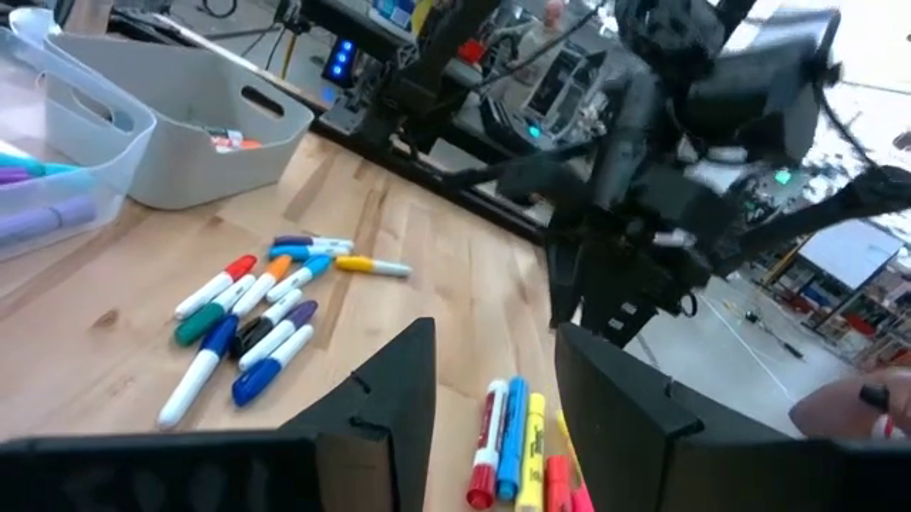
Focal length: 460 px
[request] Would 'it's to the left of the green-capped marker at (204, 319)' be a correct hint for locating the red marker at (478, 474) in this photo?
[reply] No.
[request] Sweeping your eyes right to left across the picture, which one do you see second, the green-capped marker at (204, 319) or the yellow marker at (533, 471)?
[reply] The green-capped marker.
[request] If the picture loses rows of pixels from its top, does the yellow marker at (533, 471) outlast the green-capped marker at (204, 319)?
[reply] Yes.
